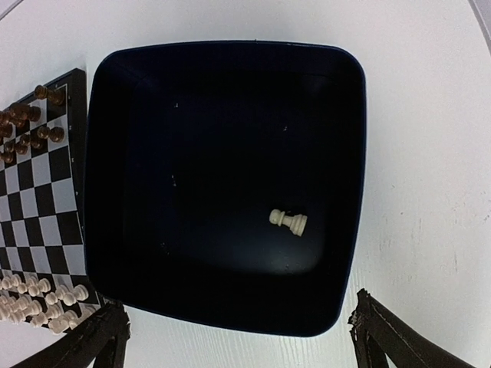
How far is the cream-white pawn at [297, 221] from the closed-fingertip point along each camera axis (x right, y down, z forward)? Report x, y, z in cm, measured from the fingertips. -> (4.2, -2.5, 9.3)
